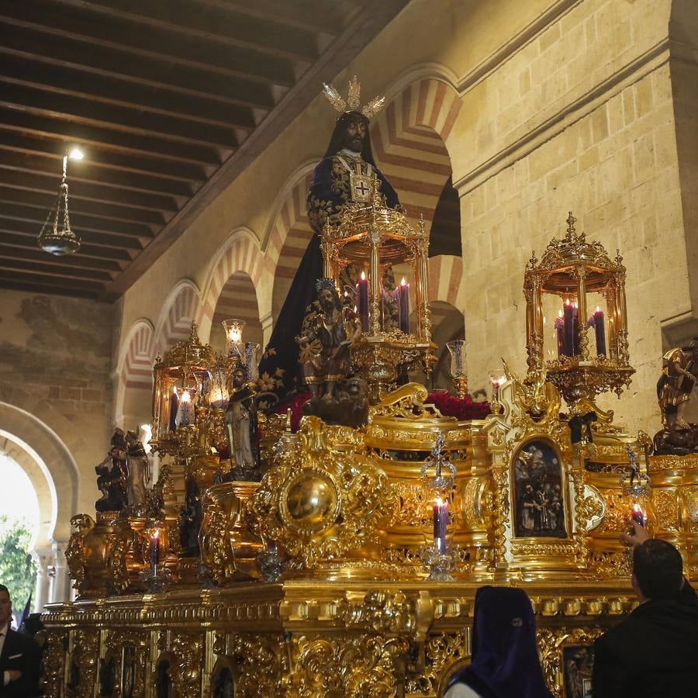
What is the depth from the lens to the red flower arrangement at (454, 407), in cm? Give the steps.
Edges: (428, 395), (488, 414)
Actual size across the line of sight ≈ 24.8 cm
Size in pixels = sqrt((488 - 428)^2 + (414 - 395)^2) = 63 px
Focal length ≈ 1020 px
Depth = focal length * actual size / size in pixels = 1020 * 24.8 / 63 = 401.5 cm
